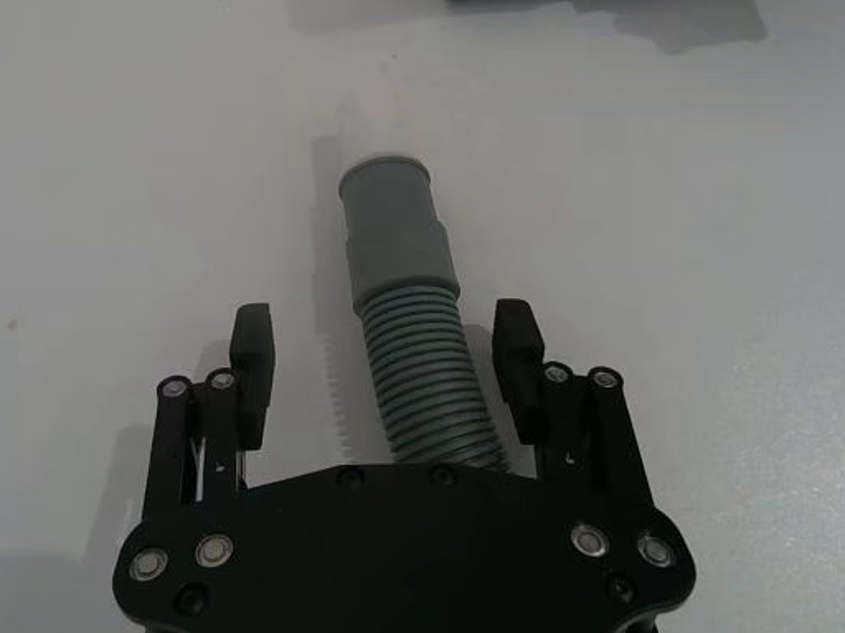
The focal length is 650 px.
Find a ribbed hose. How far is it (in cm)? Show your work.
Position in the image: (429, 396)
Endpoints: (378, 400), (474, 371)
Span in pixels = sqrt((474 - 378)^2 + (400 - 371)^2) = 100 px
Actual span: about 2.5 cm
Distance = focal length * actual span / span in pixels = 650 * 2.5 / 100 = 16.2 cm
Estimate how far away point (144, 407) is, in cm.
18.8
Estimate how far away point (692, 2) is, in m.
0.24
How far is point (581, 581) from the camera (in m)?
0.10
